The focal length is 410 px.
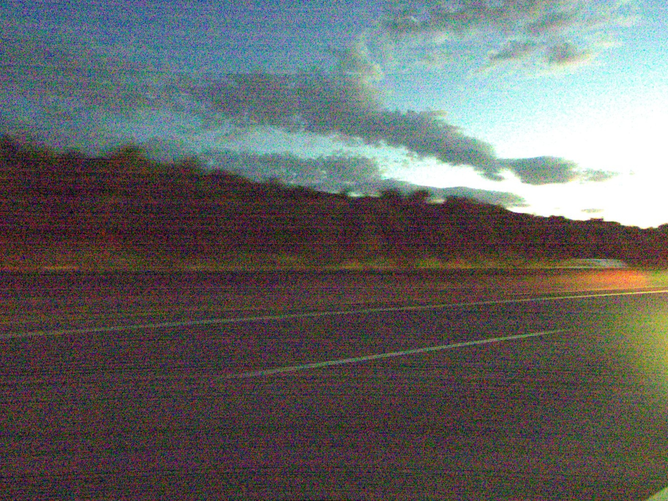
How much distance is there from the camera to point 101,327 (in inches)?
283

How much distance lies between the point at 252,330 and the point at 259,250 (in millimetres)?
29433

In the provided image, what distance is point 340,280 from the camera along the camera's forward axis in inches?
452

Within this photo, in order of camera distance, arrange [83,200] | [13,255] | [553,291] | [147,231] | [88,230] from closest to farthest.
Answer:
[553,291], [13,255], [88,230], [147,231], [83,200]

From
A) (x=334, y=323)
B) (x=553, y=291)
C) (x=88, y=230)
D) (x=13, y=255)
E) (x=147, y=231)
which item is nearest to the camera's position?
(x=334, y=323)

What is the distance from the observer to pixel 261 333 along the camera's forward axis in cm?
719

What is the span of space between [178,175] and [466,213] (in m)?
37.1

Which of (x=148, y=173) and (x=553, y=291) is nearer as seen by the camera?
(x=553, y=291)

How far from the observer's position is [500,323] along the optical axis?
889 centimetres

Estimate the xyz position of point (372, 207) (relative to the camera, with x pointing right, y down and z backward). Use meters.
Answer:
(4.28, -4.60, -46.19)

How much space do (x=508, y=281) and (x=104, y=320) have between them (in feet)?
43.8

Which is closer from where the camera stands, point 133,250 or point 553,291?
point 553,291

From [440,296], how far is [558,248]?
2339 inches

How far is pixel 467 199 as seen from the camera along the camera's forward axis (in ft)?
185

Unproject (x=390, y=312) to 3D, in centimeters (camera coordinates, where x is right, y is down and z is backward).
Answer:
(138, 146, -1010)

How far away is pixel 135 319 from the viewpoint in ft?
26.9

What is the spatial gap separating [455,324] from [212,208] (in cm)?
2898

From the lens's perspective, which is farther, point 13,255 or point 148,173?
point 148,173

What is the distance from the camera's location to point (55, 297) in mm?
7837

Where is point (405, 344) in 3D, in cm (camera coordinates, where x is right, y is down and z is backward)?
(114, 145, -666)

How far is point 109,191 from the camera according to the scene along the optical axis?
33.1 m

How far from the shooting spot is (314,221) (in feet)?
129

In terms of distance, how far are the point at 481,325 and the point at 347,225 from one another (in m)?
35.3
